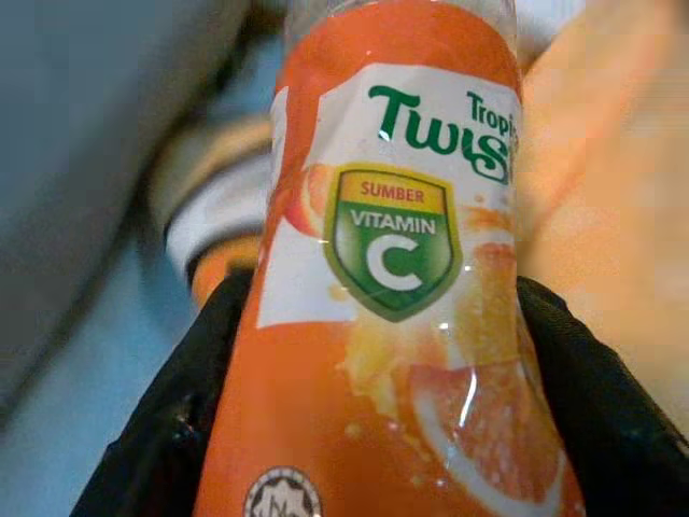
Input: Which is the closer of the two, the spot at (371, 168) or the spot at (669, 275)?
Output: spot at (371, 168)
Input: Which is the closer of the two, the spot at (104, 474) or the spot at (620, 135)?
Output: spot at (104, 474)
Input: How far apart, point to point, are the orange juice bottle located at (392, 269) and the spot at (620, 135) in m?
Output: 0.133
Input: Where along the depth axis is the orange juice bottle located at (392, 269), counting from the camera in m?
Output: 0.064
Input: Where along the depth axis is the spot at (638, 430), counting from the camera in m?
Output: 0.060
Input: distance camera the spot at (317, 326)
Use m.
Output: 0.061
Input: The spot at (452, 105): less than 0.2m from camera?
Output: yep
